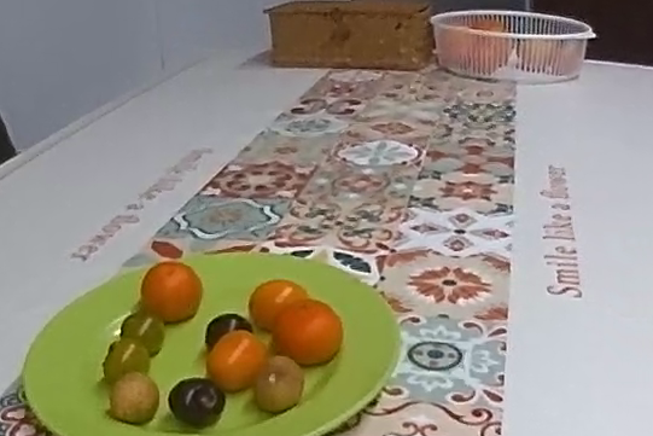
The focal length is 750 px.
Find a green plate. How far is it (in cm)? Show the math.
Location: (63, 384)
Edge pixels: (25, 392), (399, 329)
Size in the image = √((399 - 25)² + (392 - 329)²) = 379 px
Physical size ≈ 21.5 cm
Distance from the camera = focal length · physical size / size in the image = 750 · 21.5 / 379 = 42.5 cm
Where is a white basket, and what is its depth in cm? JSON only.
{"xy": [491, 46], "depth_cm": 101.6}
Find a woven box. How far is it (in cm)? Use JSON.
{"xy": [378, 35], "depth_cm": 110.0}
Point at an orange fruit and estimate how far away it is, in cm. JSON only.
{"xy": [170, 291], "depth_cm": 46.2}
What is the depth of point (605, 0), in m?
2.181
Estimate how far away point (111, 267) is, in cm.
56.8
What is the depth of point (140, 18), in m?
1.988
